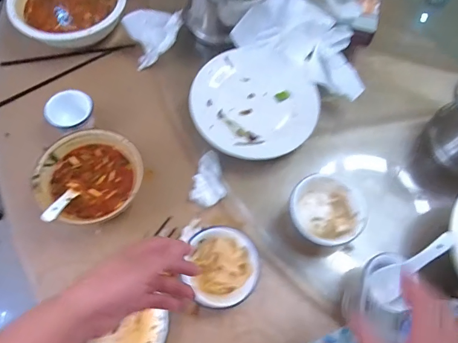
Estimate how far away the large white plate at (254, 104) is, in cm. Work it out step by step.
Edge pixels: (188, 104), (321, 104)
True size ~ 23.7 cm
Size in pixels = 321 - 188 = 133 px
Focal length ~ 360 px
Depth = focal length * true size / size in pixels = 360 * 23.7 / 133 = 64.2 cm
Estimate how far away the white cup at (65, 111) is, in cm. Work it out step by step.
Edge pixels: (43, 108), (93, 108)
True size ~ 8.8 cm
Size in pixels = 93 - 43 = 50 px
Depth = focal length * true size / size in pixels = 360 * 8.8 / 50 = 63.4 cm
